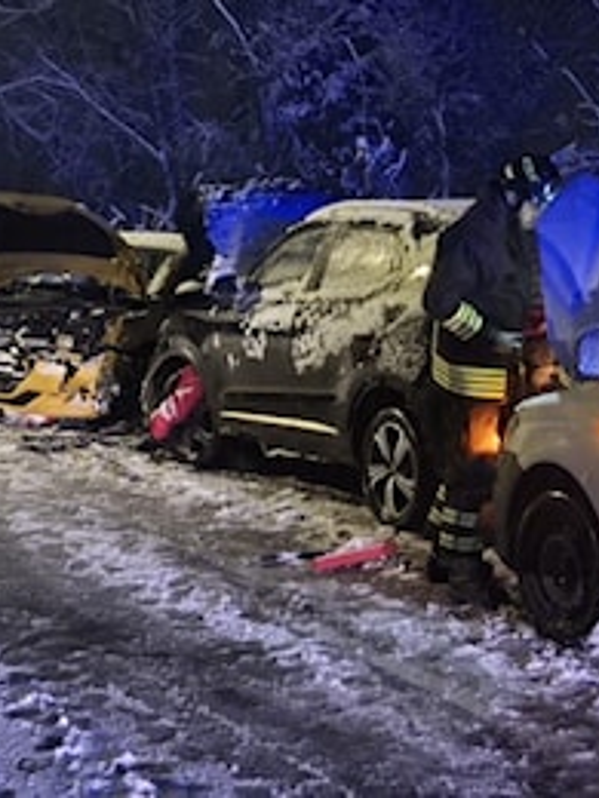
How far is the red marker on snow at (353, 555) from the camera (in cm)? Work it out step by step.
Opposite edges: (311, 564), (395, 549)
True size: about 22.9 cm
Size in the image = sqrt((395 - 311)^2 + (564 - 549)^2) = 85 px
Focal length: about 1550 px
Depth = focal length * true size / size in the image = 1550 * 22.9 / 85 = 417.6 cm
